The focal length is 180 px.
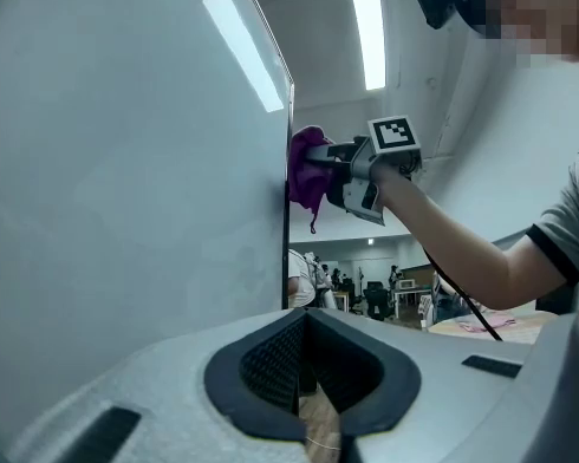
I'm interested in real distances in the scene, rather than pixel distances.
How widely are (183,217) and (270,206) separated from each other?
135 mm

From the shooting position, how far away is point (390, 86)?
1.503 m

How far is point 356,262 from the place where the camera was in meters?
4.416

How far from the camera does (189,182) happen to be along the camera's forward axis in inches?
5.04

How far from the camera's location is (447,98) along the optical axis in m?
1.373

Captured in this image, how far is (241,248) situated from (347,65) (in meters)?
2.295

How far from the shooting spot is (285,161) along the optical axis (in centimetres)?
30.7

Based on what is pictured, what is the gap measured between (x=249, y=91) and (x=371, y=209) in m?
0.238

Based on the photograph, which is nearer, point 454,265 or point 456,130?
point 454,265

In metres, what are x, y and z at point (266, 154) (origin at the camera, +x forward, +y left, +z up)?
(0.245, 0.035, 0.112)

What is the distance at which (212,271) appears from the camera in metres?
0.145

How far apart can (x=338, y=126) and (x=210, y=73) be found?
2742mm

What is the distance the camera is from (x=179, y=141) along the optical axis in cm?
11.6

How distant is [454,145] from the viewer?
1988 mm

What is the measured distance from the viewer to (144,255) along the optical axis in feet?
0.307

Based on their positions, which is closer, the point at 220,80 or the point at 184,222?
the point at 184,222

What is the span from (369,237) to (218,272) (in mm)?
4307

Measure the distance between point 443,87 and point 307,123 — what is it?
6.161ft

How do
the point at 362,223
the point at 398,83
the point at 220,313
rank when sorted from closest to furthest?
1. the point at 220,313
2. the point at 398,83
3. the point at 362,223

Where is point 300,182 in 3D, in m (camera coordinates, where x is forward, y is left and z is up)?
(0.299, -0.019, 0.085)

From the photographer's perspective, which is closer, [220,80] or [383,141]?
[220,80]

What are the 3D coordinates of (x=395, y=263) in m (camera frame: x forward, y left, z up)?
(4.157, -2.736, -0.877)

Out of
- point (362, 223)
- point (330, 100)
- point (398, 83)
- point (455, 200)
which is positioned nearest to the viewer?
point (398, 83)
